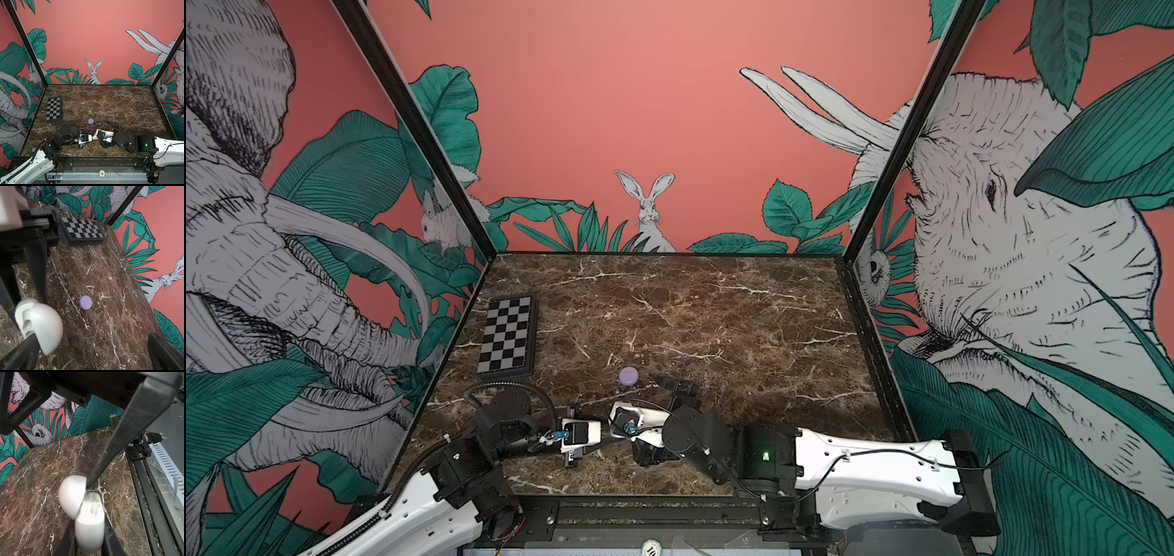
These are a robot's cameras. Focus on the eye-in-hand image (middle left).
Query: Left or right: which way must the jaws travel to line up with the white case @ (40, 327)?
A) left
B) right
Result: A) left
